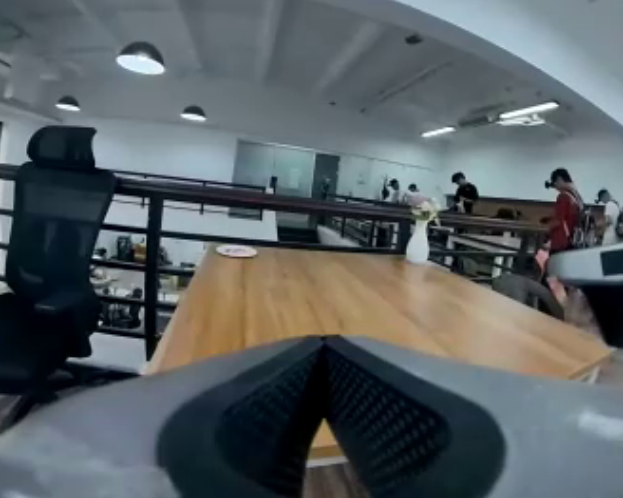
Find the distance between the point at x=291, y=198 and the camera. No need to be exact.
1.3 m
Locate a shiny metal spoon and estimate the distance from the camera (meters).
This photo doesn't show any shiny metal spoon.
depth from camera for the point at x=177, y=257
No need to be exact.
6.4 m
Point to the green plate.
This photo doesn't show any green plate.
